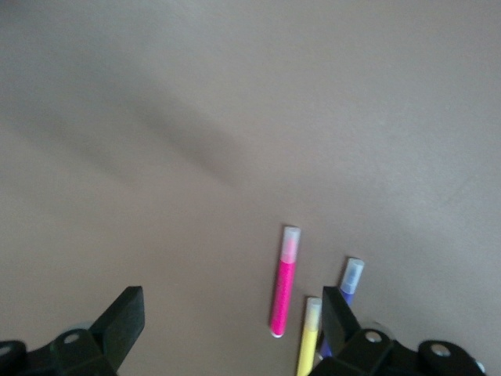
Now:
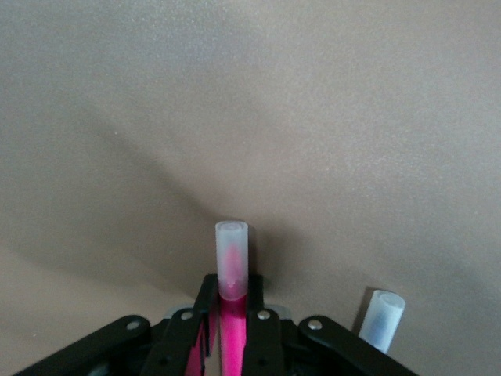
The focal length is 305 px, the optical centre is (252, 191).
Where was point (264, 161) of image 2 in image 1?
[299, 198]
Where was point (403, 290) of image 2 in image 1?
[365, 257]
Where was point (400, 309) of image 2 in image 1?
[361, 266]
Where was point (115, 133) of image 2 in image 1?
[229, 186]
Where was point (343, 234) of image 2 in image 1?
[336, 231]
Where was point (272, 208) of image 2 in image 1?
[302, 219]
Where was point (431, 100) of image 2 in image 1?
[375, 172]
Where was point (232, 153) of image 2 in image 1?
[284, 195]
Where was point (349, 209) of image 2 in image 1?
[338, 219]
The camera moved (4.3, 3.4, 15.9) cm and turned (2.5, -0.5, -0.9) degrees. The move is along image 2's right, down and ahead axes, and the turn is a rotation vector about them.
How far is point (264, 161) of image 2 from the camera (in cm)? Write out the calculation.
Same point in image 1: (299, 198)
Lens distortion: small
Corrected for the turn = (299, 198) rotated by (-2.5, 0.5, 0.9) degrees = (302, 212)
Parallax in y = 212 − 161 = 51 px
Pixels from centre = 212 − 191 = 21 px
Depth = (focal length × move down − pixels from centre × move ahead) ÷ parallax = (305 × 3.4 − 21 × 15.9) ÷ 51 = (1037 − 333.9) ÷ 51 = 703.1 ÷ 51 = 13.8 cm
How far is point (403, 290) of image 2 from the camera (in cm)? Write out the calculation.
Same point in image 1: (365, 257)
Lens distortion: small
Corrected for the turn = (365, 257) rotated by (-2.5, 0.5, 0.9) degrees = (368, 273)
Parallax in x = 368 − 403 = -35 px
Pixels from centre = 368 − 252 = 116 px
Depth = (focal length × move right − pixels from centre × move ahead) ÷ parallax = (305 × 4.3 − 116 × 15.9) ÷ (-35) = (1311.5 − 1844.4) ÷ (-35) = -532.9 ÷ (-35) = 15.2 cm
